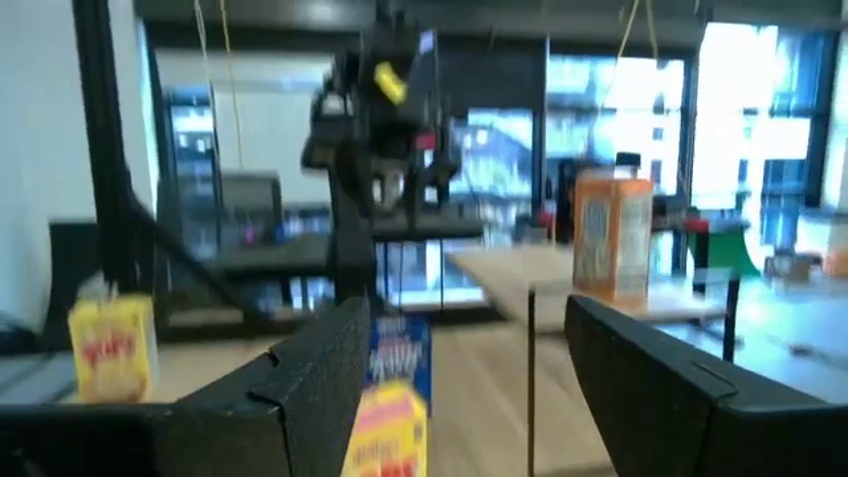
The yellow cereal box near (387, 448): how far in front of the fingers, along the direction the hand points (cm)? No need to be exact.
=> around 11 cm
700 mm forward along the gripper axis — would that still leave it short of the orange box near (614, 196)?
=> no
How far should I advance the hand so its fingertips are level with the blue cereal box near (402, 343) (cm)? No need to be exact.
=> around 27 cm
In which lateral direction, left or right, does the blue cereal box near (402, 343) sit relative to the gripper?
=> left
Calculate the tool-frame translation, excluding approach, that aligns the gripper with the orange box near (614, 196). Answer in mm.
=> right by 164 mm / down by 51 mm
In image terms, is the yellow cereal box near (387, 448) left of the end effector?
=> yes
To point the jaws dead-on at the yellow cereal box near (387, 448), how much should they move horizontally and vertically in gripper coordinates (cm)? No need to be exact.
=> left by 4 cm / down by 17 cm
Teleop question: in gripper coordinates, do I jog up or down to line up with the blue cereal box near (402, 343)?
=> down
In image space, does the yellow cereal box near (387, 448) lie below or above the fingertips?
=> below
